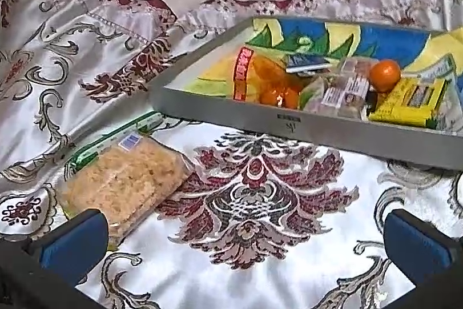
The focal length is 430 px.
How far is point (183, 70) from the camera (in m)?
0.54
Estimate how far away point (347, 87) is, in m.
0.42
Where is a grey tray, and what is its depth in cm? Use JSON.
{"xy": [355, 128], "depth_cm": 36.6}
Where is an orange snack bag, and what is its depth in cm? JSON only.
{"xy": [270, 82], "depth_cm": 44.1}
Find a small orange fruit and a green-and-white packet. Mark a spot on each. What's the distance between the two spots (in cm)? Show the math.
Small orange fruit: at (385, 72), depth ≈ 41.4 cm
Green-and-white packet: at (116, 136), depth ≈ 42.0 cm
Difference across the image ≈ 27.9 cm
Depth difference = 42.0 - 41.4 = 0.6 cm
Total distance = √(difference across the image² + depth difference²) = √(27.9² + 0.6²) = 27.9 cm
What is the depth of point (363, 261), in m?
0.27
